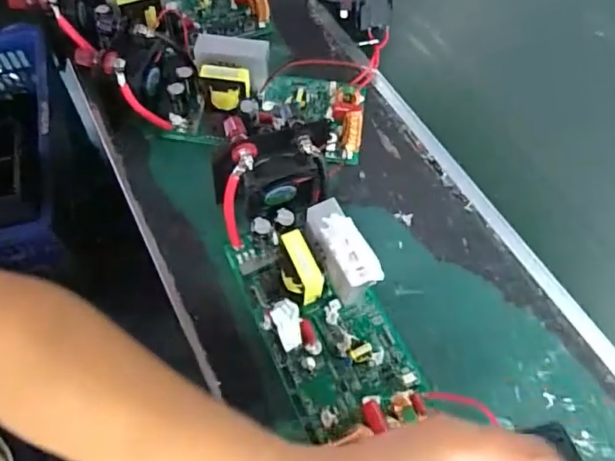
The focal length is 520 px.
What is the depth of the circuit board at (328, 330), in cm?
39.0
